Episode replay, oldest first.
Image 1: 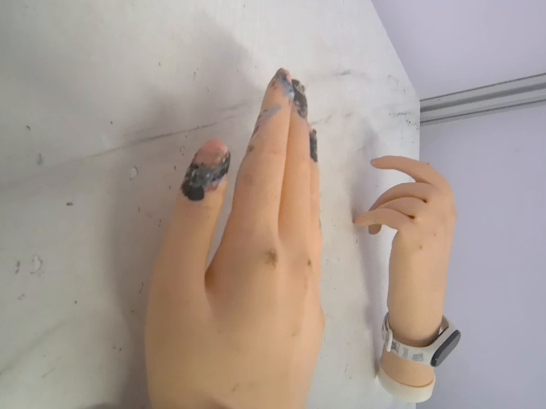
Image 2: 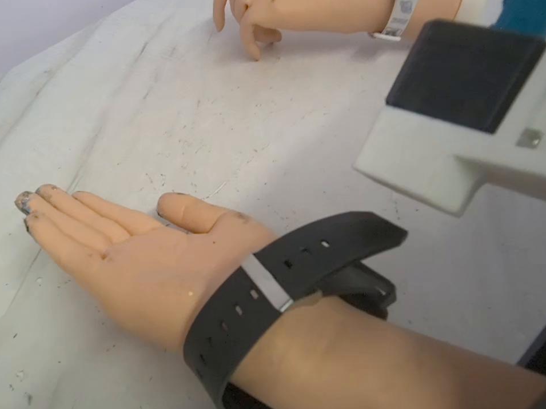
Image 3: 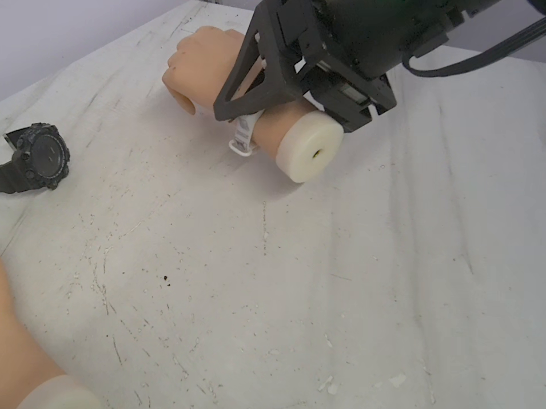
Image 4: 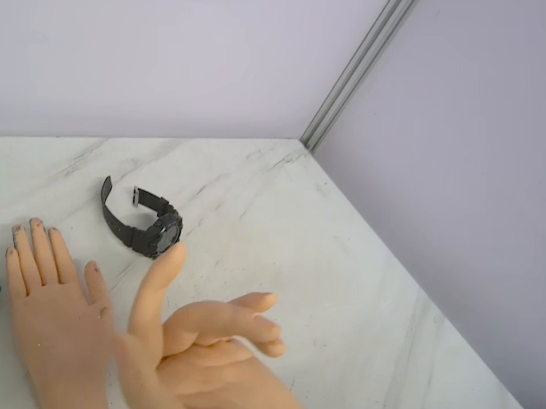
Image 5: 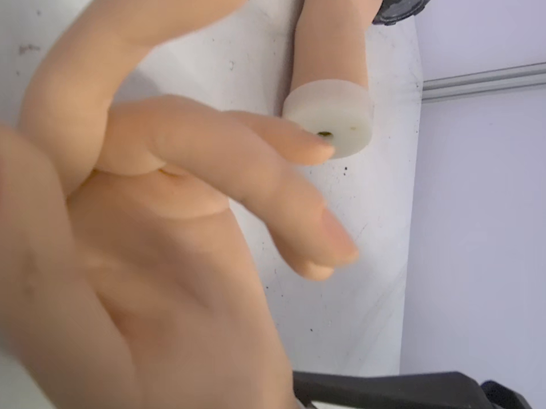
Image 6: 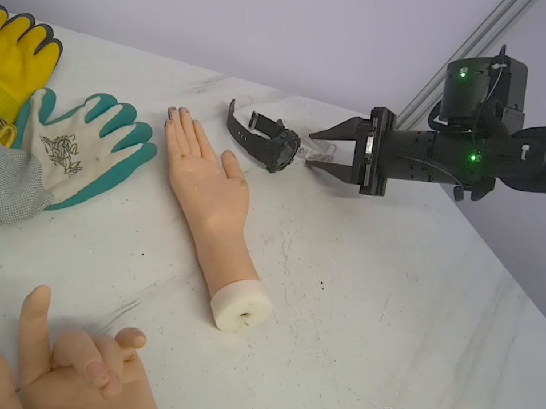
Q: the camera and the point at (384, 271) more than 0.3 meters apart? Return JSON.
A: {"answer": true}
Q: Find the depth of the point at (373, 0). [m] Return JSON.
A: {"answer_m": 0.702}
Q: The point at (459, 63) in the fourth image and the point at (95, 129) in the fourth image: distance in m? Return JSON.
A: {"answer_m": 0.581}
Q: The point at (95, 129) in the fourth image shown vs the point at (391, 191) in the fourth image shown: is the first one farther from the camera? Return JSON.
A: {"answer": false}
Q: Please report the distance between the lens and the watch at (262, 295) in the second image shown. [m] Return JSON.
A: {"answer_m": 0.127}
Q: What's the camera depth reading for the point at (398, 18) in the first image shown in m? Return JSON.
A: {"answer_m": 0.534}
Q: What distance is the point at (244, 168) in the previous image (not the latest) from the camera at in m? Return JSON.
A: {"answer_m": 0.081}
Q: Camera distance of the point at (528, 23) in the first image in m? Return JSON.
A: {"answer_m": 0.548}
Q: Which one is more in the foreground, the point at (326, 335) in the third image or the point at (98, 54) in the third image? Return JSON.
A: {"answer": "point at (326, 335) in the third image"}
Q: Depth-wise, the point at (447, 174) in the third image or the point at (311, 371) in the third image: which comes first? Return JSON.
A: {"answer": "point at (311, 371) in the third image"}
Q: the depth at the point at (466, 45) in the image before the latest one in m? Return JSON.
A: {"answer_m": 0.803}
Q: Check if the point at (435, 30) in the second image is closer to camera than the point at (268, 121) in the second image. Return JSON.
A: {"answer": true}
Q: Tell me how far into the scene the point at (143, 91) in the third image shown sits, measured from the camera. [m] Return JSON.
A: {"answer_m": 0.461}
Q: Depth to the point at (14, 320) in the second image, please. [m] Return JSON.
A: {"answer_m": 0.188}
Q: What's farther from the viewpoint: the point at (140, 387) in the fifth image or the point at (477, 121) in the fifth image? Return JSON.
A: {"answer": "point at (477, 121) in the fifth image"}
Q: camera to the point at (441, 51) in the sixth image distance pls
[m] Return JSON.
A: {"answer_m": 0.861}
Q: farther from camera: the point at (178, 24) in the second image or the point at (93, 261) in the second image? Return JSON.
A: {"answer": "point at (178, 24) in the second image"}
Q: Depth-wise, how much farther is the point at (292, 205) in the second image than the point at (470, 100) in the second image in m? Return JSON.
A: {"answer_m": 0.132}
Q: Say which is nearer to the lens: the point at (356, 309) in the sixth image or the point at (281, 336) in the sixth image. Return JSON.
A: {"answer": "point at (281, 336) in the sixth image"}
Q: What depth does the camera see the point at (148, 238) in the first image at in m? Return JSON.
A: {"answer_m": 0.159}
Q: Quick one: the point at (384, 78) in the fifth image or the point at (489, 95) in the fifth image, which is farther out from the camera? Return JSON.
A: {"answer": "point at (489, 95) in the fifth image"}
